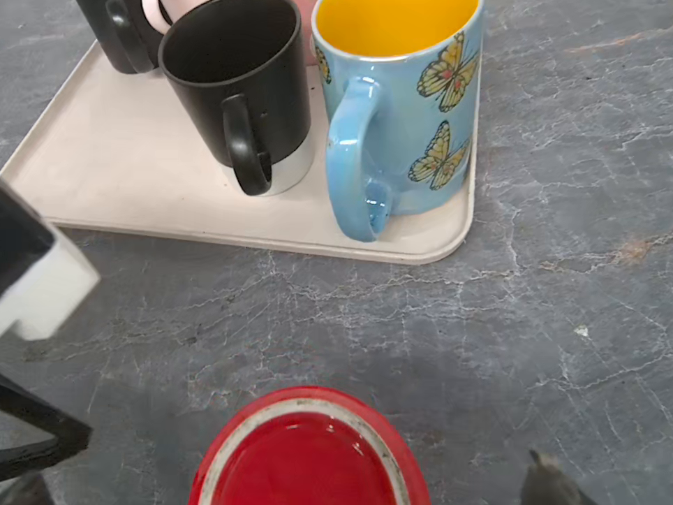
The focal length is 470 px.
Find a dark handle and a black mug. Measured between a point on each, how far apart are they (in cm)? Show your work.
Dark handle: at (250, 160), depth: about 25.5 cm
Black mug: at (232, 49), depth: about 32.7 cm
Offset in the image plane: about 8.4 cm
Depth offset = 32.7 - 25.5 = 7.2 cm
Straight-line distance = sqrt(offset in the image plane^2 + depth offset^2) = sqrt(8.4^2 + 7.2^2) = 11.1 cm
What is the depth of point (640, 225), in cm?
26.9
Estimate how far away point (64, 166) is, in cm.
41.1
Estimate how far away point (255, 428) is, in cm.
15.8
